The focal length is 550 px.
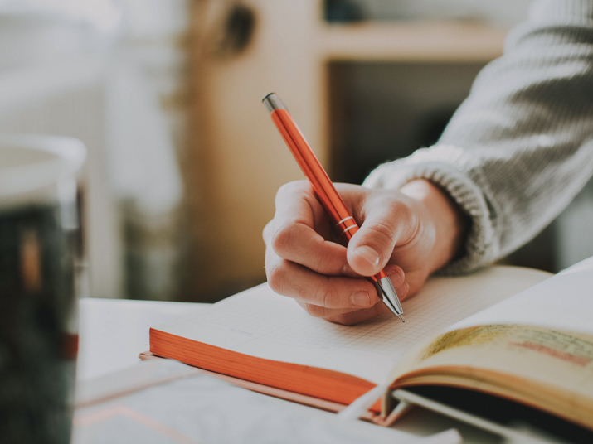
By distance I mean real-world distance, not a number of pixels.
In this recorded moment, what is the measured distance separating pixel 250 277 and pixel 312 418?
56.7 inches

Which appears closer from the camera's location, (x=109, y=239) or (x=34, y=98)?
(x=34, y=98)

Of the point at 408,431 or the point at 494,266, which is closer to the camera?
the point at 408,431

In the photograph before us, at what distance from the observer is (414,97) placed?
5.74ft

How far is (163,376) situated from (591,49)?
0.60 m

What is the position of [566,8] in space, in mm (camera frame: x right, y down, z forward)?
(319, -252, 646)

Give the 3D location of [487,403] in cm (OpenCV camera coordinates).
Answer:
(10, 9, 27)

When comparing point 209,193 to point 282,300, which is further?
point 209,193

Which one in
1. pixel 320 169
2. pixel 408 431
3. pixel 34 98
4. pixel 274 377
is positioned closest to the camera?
pixel 408 431

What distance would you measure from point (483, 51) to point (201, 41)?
788mm

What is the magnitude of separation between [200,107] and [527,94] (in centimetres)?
118

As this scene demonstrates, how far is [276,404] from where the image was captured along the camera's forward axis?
301 mm

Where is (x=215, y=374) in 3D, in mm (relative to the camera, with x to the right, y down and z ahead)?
(-52, 97, 352)

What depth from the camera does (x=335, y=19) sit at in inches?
58.7

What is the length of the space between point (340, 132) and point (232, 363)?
1.41m

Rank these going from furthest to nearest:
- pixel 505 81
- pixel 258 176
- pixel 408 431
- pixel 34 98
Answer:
pixel 258 176
pixel 34 98
pixel 505 81
pixel 408 431

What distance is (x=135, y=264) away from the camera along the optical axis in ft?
4.77

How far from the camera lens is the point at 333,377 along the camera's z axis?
308 mm

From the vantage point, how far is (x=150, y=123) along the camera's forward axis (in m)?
1.41

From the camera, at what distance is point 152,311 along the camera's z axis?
19.1 inches

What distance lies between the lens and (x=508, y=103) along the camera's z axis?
62cm

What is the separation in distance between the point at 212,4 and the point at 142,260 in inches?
29.1

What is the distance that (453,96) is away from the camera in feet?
5.63
